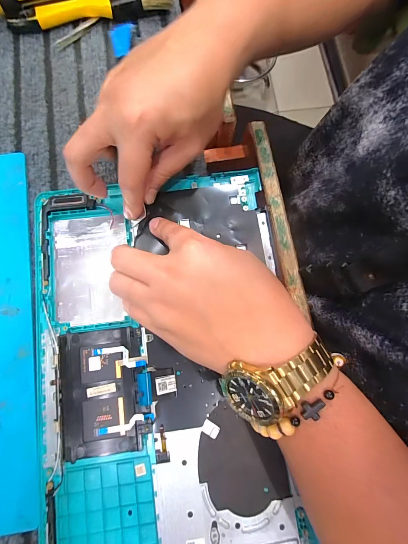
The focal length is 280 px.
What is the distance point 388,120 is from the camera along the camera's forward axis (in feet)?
0.767

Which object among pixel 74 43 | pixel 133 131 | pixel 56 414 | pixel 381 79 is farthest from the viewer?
pixel 74 43

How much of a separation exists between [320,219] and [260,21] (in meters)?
0.176

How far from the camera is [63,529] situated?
208 millimetres

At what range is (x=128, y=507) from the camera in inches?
8.64

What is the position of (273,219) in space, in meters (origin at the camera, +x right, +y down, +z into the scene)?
(0.069, -0.055, 0.299)

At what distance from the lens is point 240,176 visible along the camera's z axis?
11.61 inches

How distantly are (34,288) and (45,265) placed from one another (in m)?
0.026

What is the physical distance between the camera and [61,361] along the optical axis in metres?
0.235

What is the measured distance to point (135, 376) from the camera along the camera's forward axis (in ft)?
0.790

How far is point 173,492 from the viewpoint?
0.224m

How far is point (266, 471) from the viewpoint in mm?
243

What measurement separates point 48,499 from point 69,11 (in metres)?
0.497

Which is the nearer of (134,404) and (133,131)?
(133,131)

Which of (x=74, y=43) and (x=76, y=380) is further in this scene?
(x=74, y=43)

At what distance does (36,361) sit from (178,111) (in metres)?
0.240

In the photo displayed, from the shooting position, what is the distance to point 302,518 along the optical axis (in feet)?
0.784

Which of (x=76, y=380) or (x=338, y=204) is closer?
(x=76, y=380)

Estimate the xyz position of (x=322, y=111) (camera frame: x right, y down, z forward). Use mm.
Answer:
(494, -692, 1259)

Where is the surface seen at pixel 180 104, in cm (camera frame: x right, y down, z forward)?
(-1.9, -11.9, 19.8)

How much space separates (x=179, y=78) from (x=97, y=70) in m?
0.189

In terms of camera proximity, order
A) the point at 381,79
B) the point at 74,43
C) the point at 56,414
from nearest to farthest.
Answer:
the point at 56,414 → the point at 381,79 → the point at 74,43

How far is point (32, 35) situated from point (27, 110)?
0.338ft
